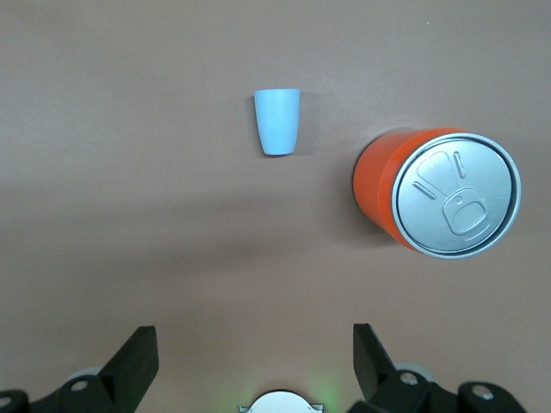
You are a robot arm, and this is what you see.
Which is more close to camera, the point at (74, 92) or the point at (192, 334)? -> point at (74, 92)
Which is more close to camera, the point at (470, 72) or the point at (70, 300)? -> point at (470, 72)
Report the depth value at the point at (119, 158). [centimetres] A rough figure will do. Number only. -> 63
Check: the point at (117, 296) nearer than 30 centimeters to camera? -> Nope.
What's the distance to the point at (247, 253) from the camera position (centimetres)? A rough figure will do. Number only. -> 66
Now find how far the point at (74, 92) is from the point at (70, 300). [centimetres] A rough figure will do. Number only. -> 42
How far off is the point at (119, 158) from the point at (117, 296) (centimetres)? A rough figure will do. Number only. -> 28
